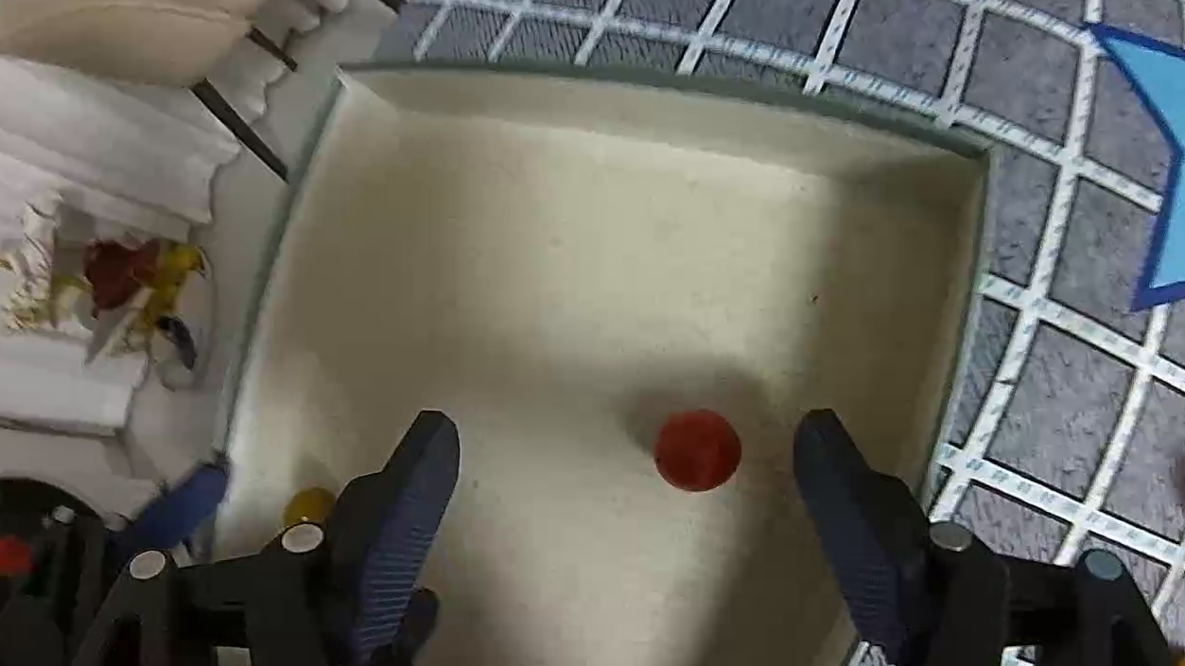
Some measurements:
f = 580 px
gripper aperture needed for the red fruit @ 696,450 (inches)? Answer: Roughly 0.8 inches
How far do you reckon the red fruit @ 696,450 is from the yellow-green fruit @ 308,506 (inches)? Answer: Roughly 5.8 inches
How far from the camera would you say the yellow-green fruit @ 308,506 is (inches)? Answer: Roughly 6.9 inches
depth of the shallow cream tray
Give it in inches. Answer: Roughly 6.2 inches
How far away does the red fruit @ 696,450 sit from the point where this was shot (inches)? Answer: Roughly 5.0 inches
